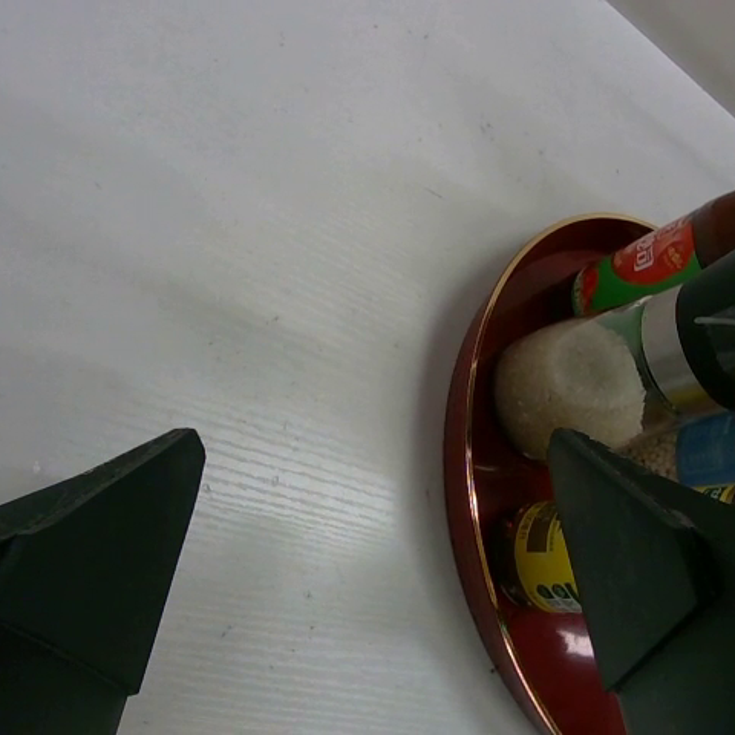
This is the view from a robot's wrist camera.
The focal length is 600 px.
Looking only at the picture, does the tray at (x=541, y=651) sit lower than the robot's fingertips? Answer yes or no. Yes.
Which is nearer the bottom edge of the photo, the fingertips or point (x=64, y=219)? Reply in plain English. The fingertips are closer to the bottom edge than point (x=64, y=219).
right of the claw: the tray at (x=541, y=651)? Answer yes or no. yes
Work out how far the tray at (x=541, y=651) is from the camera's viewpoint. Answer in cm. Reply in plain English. The scene depth at the tray at (x=541, y=651) is 24.8 cm.
